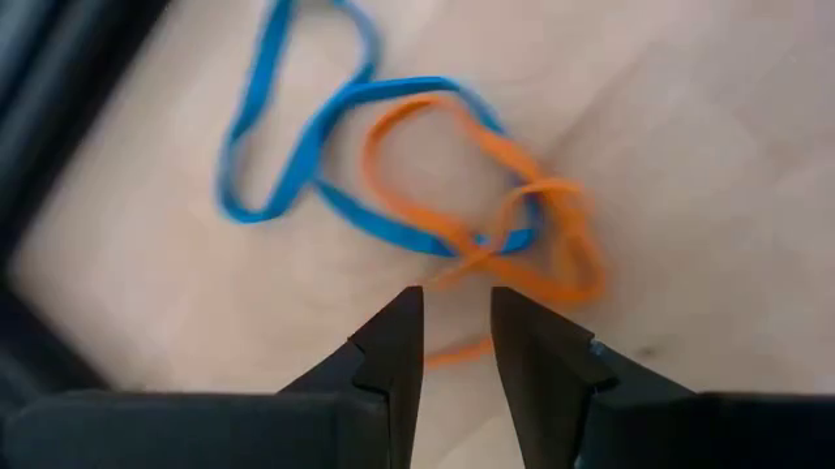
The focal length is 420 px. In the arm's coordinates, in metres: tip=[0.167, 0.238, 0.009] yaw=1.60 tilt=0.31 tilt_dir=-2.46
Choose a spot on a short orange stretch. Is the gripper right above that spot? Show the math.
Short orange stretch: at (566, 287)
Going straight down, the gripper lands at: (463, 301)
Error right in the image ~ 0.027 m
Error up in the image ~ 0.005 m
Image right, in the arm's axes = (cos(yaw), sin(yaw)) = (cos(1.60), sin(1.60)) = (-0.029, 1.000)
Image up, in the arm's axes = (-sin(yaw), cos(yaw)) = (-1.000, -0.029)
Move = error right * image right + error up * image up = 0.027 * (-0.029, 1.000) + 0.005 * (-1.000, -0.029) = (-0.006, 0.027) m
New position = tip + move = (0.167, 0.238) + (-0.006, 0.027) = (0.161, 0.265) m
Length of the move = sqrt((-0.006)**2 + 0.027**2) = 0.028 m
Lined up (within 0.02 m)? 0.028 >= 0.02, so no
